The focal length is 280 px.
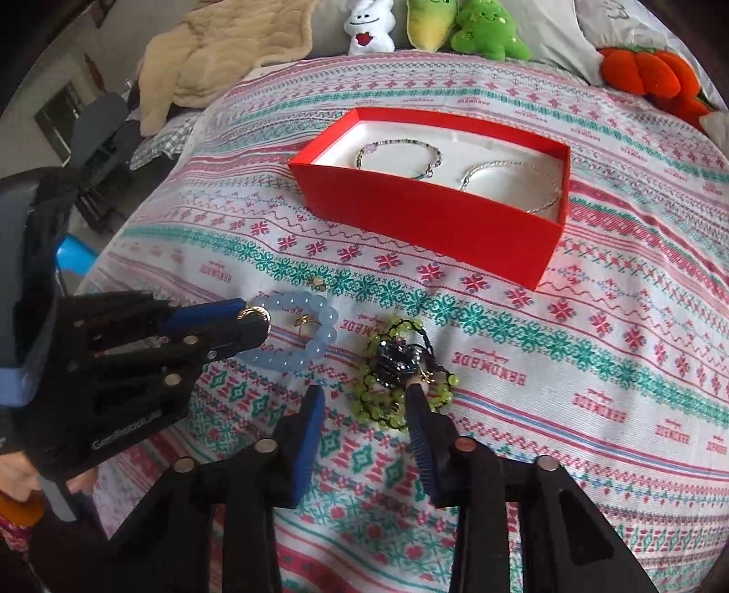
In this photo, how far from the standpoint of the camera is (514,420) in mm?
118

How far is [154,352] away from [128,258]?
0.314m

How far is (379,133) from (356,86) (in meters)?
0.235

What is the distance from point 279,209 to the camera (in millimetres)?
216

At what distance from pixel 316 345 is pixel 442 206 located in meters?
0.106

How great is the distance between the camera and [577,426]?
0.349 feet

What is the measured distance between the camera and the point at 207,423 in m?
0.143

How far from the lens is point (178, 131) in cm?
60.3

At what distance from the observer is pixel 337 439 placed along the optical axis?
132mm

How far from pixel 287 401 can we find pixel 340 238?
12.0 centimetres

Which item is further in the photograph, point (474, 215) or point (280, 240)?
point (280, 240)

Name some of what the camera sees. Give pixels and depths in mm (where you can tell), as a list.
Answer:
- beige blanket [227,49]
- box [433,214]: 145 mm
- blue bracelet [310,329]

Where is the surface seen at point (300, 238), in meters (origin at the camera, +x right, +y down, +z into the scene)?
(-0.051, -0.064, 0.209)

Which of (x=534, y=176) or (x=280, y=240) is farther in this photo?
(x=280, y=240)

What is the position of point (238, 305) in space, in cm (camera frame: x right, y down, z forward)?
(-7.8, -0.9, 15.9)

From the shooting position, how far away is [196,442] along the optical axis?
137mm

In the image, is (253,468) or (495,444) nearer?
(253,468)

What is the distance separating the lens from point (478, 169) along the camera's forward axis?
0.506ft
